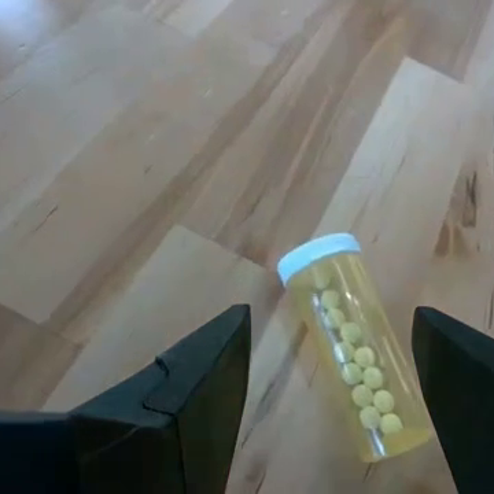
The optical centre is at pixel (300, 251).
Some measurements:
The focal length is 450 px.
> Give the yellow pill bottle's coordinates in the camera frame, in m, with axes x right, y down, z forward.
0.010, 0.012, 0.138
